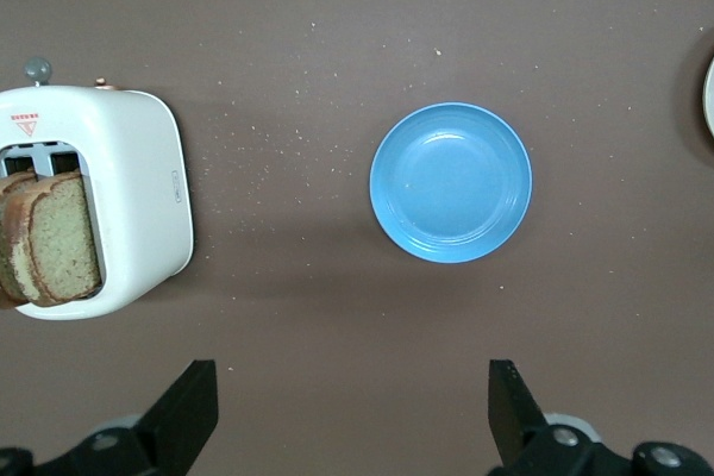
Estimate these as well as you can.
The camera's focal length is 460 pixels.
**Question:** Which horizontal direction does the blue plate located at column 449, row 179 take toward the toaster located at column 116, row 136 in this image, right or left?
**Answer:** Left.

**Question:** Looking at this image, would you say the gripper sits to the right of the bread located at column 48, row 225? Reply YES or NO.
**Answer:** YES.

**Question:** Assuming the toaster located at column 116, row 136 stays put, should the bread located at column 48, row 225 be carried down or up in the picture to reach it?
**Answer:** Up.

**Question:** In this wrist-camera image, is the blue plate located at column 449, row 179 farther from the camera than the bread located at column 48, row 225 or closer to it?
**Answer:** Farther.

